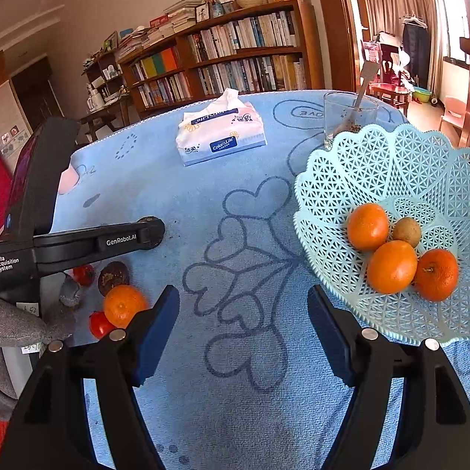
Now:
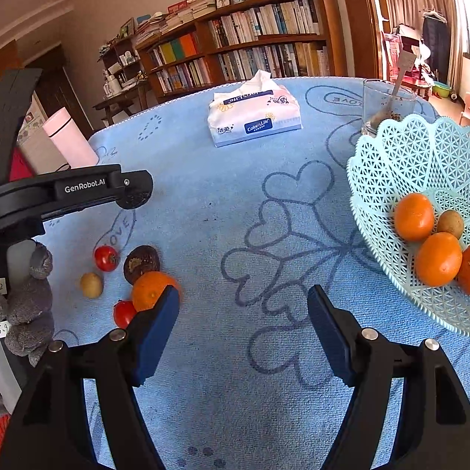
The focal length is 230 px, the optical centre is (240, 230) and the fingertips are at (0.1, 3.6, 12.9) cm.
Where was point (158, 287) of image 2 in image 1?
[125, 299]
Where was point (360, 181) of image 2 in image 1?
[311, 195]
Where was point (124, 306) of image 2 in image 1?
[98, 316]
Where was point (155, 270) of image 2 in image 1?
[124, 283]
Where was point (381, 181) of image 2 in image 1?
[336, 193]
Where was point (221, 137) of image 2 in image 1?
[188, 156]
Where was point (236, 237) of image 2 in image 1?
[197, 252]
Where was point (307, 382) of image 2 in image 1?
[259, 386]
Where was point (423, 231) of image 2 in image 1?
[376, 240]
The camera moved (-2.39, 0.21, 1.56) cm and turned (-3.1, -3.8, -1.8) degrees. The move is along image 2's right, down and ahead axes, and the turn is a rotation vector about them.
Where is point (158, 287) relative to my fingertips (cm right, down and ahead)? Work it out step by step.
Match in image 1: (125, 299)
Lens distortion: too large to triangulate
Estimated depth ≈ 15.6 cm
Right of the camera ≈ -6.0 cm
Down from the camera ≈ 4.1 cm
Offset = (right, down, depth) − fingertips = (-6.0, 4.1, 15.6) − (0.1, 3.6, 12.9) = (-6.1, 0.5, 2.7) cm
Between the fingers? no
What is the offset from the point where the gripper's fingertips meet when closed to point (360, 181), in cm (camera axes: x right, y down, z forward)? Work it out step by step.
Match in image 1: (311, 195)
Lens distortion: too large to triangulate
Estimated depth ≈ 16.4 cm
Right of the camera ≈ 9.7 cm
Down from the camera ≈ -4.0 cm
Offset = (right, down, depth) − fingertips = (9.7, -4.0, 16.4) − (0.1, 3.6, 12.9) = (9.6, -7.6, 3.5) cm
Between the fingers? no
